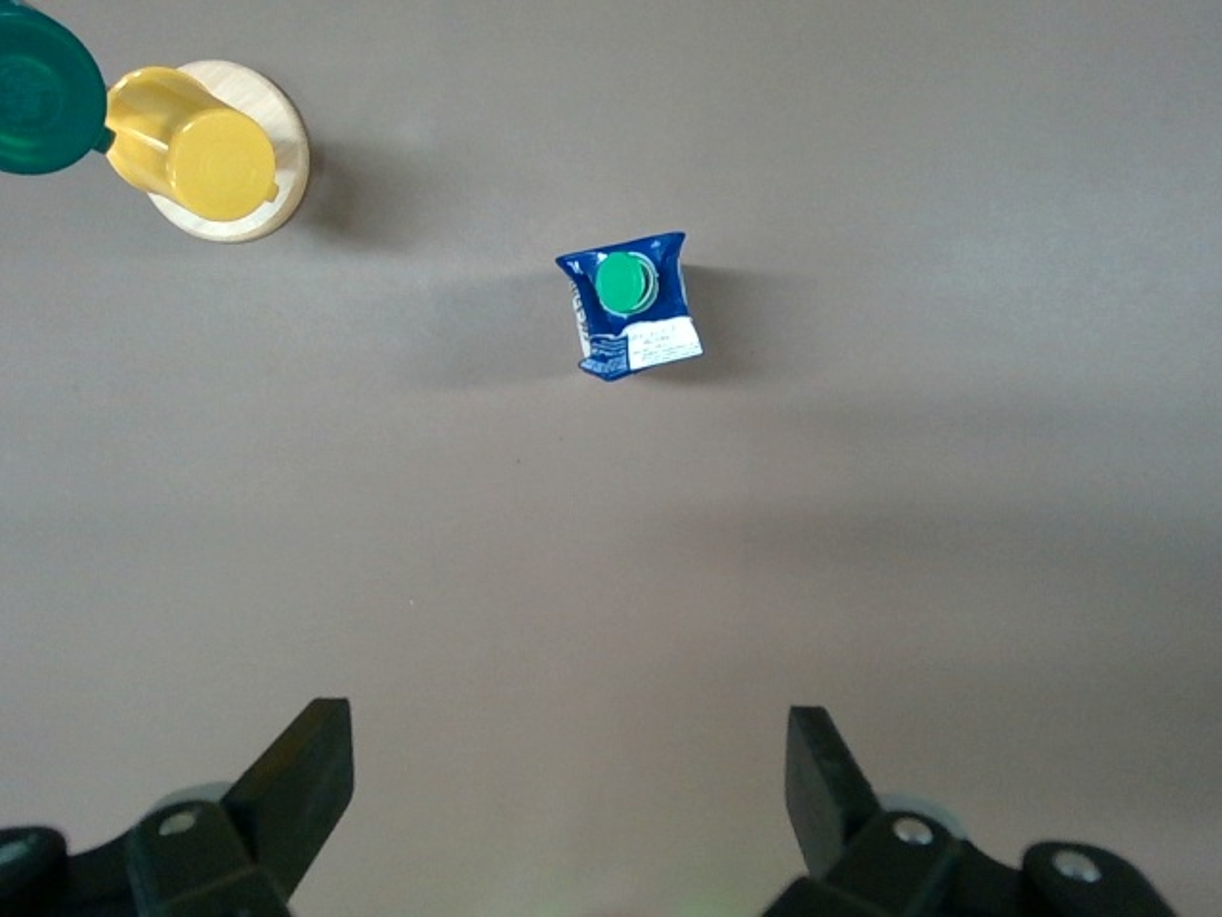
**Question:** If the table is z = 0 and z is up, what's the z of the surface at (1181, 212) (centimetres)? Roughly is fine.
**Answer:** 0

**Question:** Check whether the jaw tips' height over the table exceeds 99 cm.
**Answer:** no

